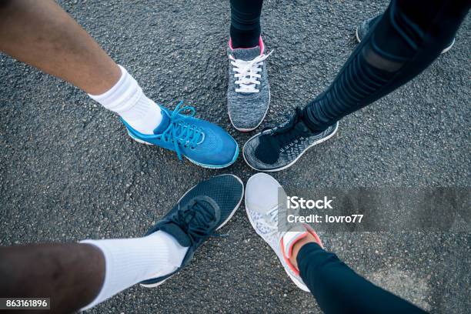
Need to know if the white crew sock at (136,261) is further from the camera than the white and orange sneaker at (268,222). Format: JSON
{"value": false}
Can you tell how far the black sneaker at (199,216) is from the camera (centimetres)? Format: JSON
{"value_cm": 68.6}
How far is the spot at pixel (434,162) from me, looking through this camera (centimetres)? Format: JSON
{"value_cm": 75.0}
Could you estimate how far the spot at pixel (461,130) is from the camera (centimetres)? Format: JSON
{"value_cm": 76.5}
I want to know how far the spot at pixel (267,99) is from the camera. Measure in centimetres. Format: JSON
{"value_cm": 75.4}
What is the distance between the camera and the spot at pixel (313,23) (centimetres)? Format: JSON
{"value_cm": 81.8}
